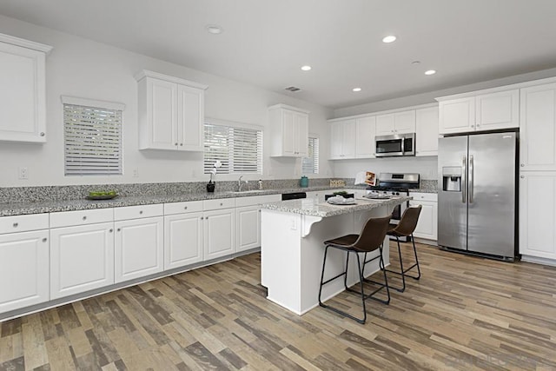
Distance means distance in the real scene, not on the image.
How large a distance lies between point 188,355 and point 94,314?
1.15m

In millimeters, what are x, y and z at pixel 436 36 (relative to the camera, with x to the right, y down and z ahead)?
(1737, -1628, 3193)

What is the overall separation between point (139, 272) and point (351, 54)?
3607 millimetres

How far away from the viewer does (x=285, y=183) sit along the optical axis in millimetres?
5715

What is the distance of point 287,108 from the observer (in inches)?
208

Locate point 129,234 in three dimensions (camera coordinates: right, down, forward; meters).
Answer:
(-1.56, 0.51, 3.04)

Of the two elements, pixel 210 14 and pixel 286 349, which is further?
pixel 210 14

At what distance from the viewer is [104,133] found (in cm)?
349

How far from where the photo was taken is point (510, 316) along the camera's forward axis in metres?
2.52

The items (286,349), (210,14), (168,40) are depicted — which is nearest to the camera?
(286,349)

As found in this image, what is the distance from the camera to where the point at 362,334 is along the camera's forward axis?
2.23 m

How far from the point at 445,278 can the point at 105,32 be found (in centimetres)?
473

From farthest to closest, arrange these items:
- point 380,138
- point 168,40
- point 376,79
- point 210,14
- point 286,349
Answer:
point 380,138, point 376,79, point 168,40, point 210,14, point 286,349

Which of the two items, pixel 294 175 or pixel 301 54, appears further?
pixel 294 175

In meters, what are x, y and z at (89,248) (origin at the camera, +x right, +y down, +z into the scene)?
(-1.80, 0.61, 2.78)

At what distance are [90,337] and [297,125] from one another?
4.38 m

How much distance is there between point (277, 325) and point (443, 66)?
4.03 m

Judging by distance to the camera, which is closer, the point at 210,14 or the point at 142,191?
the point at 210,14

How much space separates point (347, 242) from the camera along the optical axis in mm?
2621

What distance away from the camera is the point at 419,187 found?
545 cm

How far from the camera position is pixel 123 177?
11.8 feet

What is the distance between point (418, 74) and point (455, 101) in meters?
0.78

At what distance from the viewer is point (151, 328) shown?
2.31 m
